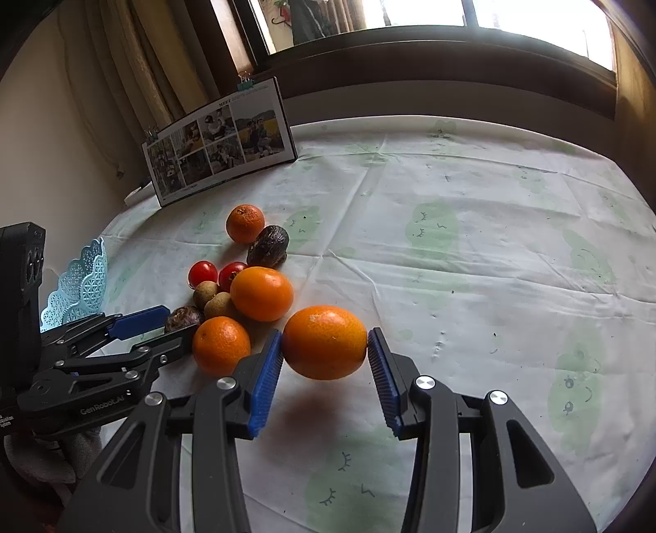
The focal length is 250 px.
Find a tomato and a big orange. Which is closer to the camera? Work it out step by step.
Tomato: at (203, 271), depth ≈ 19.8 cm
Big orange: at (324, 339), depth ≈ 10.5 cm
Comparison: 10.5 < 19.8
Closer to the camera: big orange
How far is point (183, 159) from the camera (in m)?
0.37
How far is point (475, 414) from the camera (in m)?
0.06
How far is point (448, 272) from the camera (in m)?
0.16
